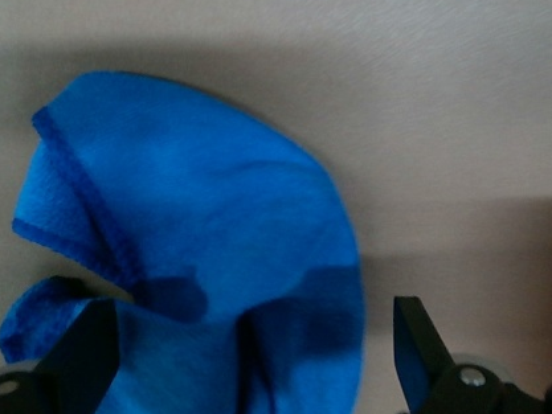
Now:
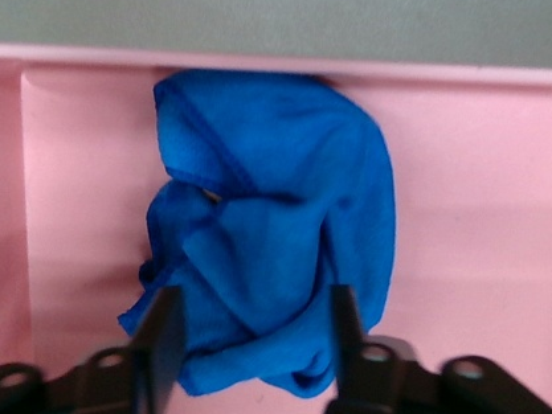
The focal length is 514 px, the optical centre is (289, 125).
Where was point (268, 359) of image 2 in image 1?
out of view
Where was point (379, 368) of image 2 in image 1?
on the gripper
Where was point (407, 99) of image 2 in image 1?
out of view
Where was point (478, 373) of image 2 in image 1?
on the gripper
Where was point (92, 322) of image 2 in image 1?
out of view
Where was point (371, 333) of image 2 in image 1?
on the gripper
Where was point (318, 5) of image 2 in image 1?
out of view
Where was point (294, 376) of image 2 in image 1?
out of view
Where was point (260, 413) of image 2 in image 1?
out of view
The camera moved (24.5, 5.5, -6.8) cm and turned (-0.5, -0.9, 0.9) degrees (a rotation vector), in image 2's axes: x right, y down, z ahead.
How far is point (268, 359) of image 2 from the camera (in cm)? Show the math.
In image 1: out of view, so can't triangulate
Depth by eye: about 21.5 cm
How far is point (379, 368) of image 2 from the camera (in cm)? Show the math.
In image 1: it moves with the camera, so can't triangulate
Depth by eye: about 11.0 cm
